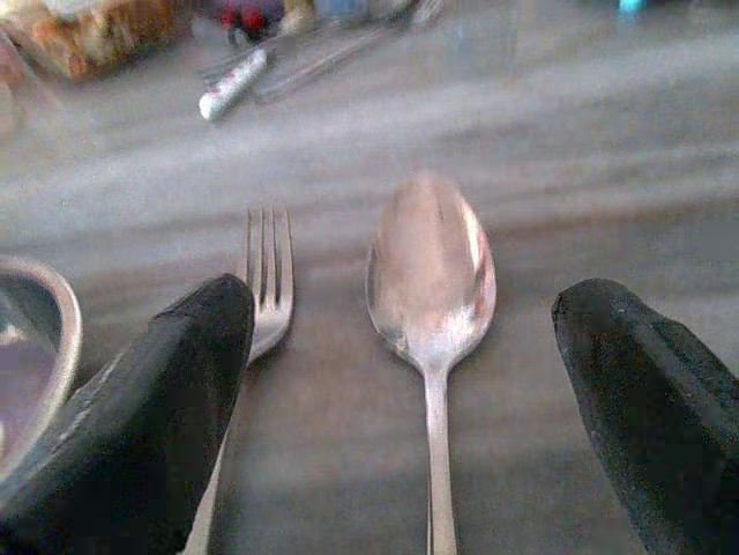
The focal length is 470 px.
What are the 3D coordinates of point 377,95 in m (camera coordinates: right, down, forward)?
(0.005, -0.095, 0.257)

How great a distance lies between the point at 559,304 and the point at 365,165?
0.126 m

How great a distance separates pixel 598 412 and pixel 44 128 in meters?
0.371

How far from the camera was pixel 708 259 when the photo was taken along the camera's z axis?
135 mm

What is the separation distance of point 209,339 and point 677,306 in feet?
0.396

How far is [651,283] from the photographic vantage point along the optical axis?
13.3 cm

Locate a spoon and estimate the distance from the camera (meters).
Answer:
(433,290), 0.139 meters

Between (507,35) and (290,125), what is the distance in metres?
0.147

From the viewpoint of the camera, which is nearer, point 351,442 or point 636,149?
point 351,442

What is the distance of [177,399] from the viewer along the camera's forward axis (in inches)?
2.62

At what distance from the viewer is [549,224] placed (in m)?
0.157

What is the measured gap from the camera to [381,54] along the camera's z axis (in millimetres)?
298

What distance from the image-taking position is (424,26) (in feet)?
1.053

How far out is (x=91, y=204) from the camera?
227 mm

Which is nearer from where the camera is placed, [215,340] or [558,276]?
[215,340]

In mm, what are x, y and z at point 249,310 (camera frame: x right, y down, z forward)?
(-25, 9, 100)

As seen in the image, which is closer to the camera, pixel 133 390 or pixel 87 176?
pixel 133 390

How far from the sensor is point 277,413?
0.408ft
